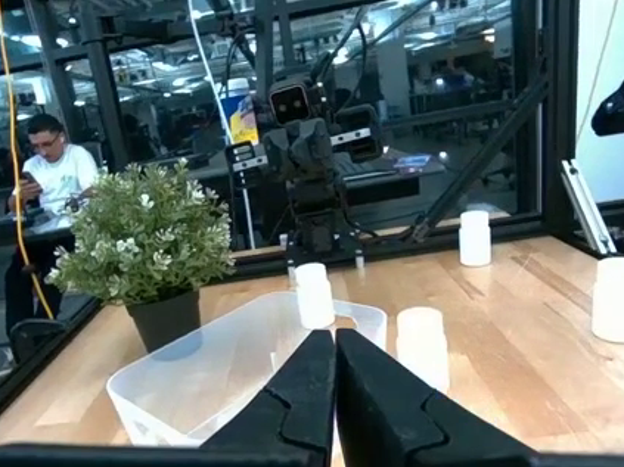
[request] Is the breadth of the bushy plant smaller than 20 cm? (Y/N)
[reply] Y
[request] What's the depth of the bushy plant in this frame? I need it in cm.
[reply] 47.6
